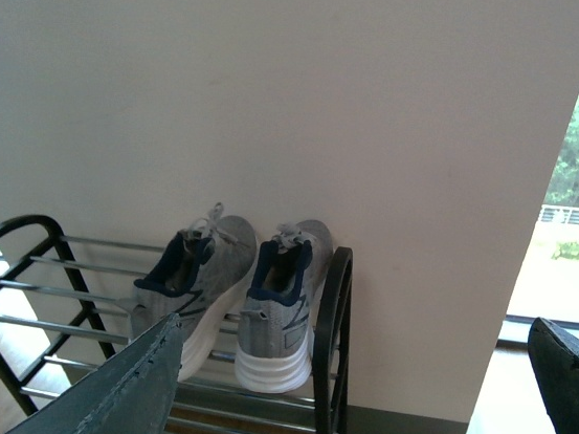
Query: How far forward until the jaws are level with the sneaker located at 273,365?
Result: approx. 23.7 cm
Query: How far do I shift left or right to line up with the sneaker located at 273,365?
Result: left 5.9 cm
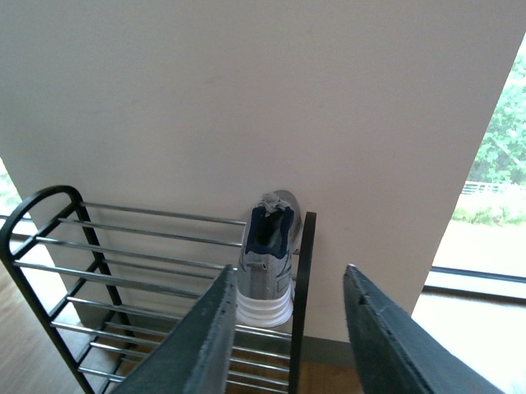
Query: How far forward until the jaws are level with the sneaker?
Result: approx. 30.0 cm
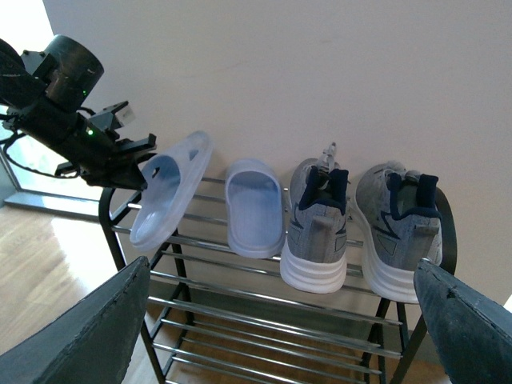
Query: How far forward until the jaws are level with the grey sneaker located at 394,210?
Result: approx. 22.6 cm
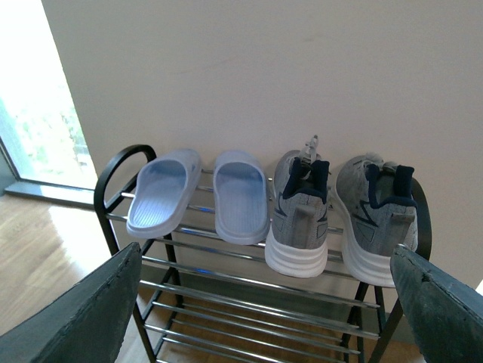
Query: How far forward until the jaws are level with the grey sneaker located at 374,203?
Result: approx. 21.5 cm
